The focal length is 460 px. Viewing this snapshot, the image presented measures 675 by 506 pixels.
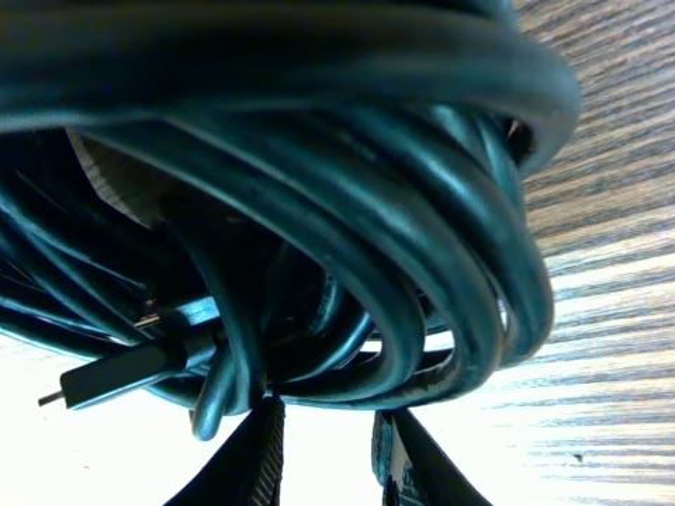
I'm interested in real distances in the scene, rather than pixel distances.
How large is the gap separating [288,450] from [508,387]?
0.095m

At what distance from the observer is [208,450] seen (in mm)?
199

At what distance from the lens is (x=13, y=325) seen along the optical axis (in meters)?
0.092

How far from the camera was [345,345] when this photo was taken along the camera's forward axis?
0.085m

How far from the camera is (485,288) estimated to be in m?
0.062

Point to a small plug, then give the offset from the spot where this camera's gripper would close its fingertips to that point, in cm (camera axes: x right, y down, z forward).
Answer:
(120,373), offset (-4.2, -1.1, -0.5)

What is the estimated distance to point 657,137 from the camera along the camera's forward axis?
0.208 feet

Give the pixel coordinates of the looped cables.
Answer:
(353, 211)

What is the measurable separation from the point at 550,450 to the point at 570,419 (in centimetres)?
1.7

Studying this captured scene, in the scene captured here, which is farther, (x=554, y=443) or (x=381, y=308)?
(x=554, y=443)

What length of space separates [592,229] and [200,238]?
69 millimetres

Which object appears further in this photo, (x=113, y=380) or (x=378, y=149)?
(x=113, y=380)

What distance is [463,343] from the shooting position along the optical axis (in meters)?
0.067

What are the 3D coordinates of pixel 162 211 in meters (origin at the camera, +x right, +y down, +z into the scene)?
(-0.035, -0.008, 0.090)

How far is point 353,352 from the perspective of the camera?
8.7 cm

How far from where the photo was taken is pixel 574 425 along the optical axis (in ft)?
0.367

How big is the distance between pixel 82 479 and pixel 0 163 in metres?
0.325

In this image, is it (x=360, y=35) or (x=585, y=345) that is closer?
(x=360, y=35)

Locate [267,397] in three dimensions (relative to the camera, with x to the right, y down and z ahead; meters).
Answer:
(-0.014, 0.029, 0.090)
